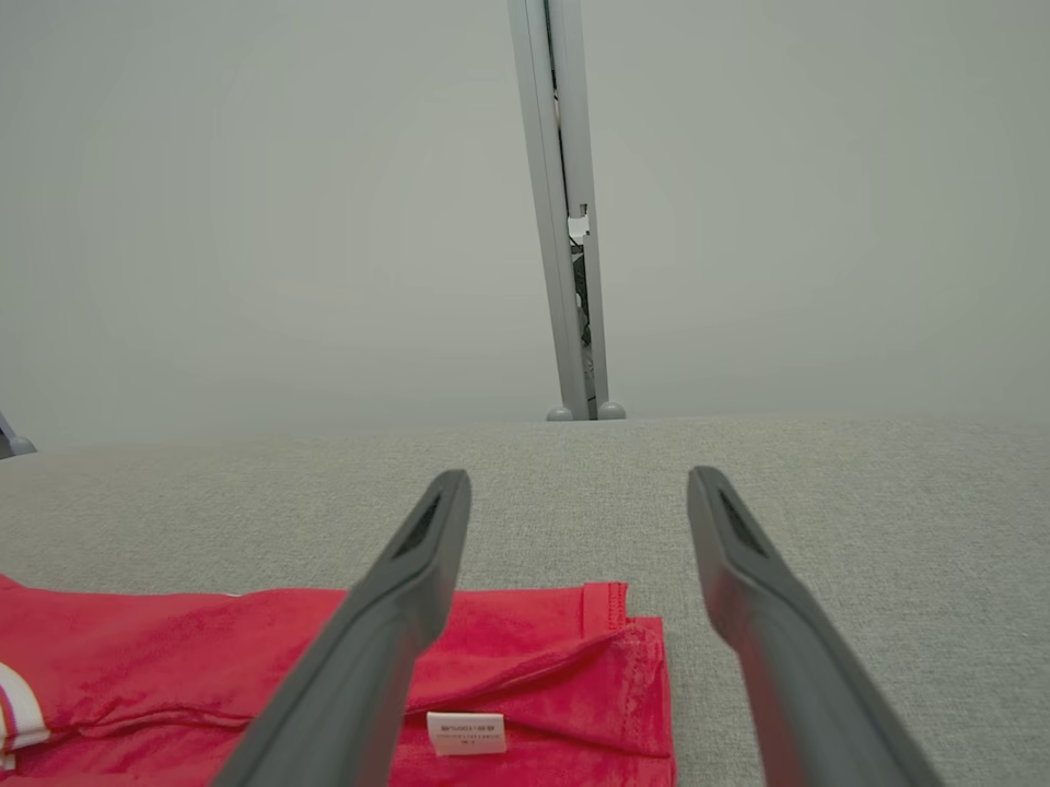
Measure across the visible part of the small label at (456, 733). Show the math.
Real span ≈ 2.7 cm
Endpoints: (429, 733), (503, 733)
Apparent span = 503 - 429 = 74 px
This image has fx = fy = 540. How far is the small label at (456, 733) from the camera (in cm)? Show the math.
Distance = focal length · real span / apparent span = 540 · 2.7 / 74 = 19.7 cm
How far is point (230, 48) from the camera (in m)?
0.587
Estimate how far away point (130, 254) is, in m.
0.722
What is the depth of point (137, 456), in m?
0.501
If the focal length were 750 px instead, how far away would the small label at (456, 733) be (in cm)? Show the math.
Distance = focal length · real span / apparent span = 750 · 2.7 / 74 = 27.4 cm
